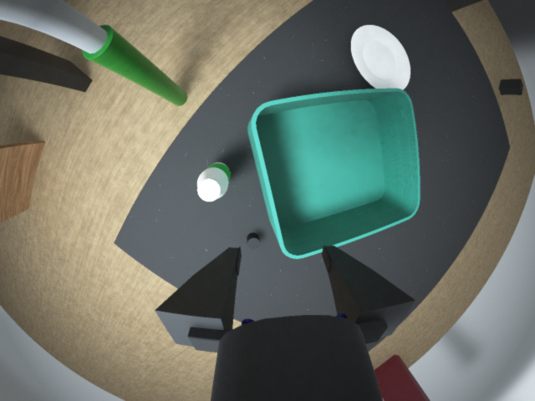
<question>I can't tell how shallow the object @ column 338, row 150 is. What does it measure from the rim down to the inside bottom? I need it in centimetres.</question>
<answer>11.6</answer>
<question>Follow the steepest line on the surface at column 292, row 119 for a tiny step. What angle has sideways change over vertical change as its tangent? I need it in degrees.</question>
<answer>90</answer>
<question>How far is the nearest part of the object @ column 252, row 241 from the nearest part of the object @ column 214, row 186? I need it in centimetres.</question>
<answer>11.7</answer>
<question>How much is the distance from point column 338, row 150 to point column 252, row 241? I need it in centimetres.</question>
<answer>26.0</answer>
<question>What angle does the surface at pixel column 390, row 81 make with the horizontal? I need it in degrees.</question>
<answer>20</answer>
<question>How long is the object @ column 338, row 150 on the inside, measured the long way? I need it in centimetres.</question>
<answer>28.2</answer>
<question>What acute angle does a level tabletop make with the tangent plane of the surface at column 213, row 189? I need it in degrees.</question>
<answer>1</answer>
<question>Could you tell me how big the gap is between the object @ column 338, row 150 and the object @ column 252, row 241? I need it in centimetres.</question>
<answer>3.7</answer>
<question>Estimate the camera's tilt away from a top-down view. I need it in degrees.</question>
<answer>18</answer>
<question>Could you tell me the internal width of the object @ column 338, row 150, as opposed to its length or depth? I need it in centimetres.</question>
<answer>23.7</answer>
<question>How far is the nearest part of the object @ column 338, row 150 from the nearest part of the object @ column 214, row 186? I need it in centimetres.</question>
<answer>5.2</answer>
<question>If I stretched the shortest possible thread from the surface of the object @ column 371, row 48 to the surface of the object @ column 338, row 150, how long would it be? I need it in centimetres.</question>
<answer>2.8</answer>
